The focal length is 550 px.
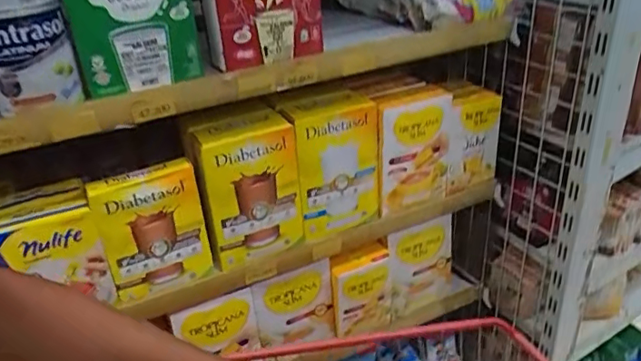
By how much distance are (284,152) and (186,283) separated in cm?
23.9

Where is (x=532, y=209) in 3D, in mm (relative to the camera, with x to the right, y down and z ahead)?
(393, 55, 1023)

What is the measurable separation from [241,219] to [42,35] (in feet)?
1.150

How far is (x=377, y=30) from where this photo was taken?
1010 millimetres

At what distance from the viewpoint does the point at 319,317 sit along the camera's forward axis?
94.8 centimetres

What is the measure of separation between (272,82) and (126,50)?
0.609 feet

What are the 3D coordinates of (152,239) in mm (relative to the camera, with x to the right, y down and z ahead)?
(-230, 80, 759)

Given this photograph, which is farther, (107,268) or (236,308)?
(236,308)

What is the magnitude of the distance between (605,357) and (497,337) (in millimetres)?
217

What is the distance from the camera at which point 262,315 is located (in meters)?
0.896

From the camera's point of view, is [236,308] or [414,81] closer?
[236,308]

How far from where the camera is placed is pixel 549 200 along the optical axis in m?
0.990

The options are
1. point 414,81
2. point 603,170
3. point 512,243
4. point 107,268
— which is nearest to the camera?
point 107,268

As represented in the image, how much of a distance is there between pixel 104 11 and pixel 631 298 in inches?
44.30

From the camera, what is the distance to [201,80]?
73.3 centimetres

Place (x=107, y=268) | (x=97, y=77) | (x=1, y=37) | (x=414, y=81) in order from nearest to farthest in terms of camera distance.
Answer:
(x=1, y=37), (x=97, y=77), (x=107, y=268), (x=414, y=81)

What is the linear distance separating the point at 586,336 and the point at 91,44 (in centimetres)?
103.0

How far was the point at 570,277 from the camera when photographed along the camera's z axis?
0.966 m

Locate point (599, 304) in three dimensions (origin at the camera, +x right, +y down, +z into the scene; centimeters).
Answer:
(54.2, 24.0, 107.1)

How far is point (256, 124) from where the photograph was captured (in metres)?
0.781

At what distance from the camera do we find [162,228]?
76.2 cm

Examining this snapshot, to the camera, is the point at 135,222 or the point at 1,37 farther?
the point at 135,222

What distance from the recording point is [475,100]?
95.2 centimetres
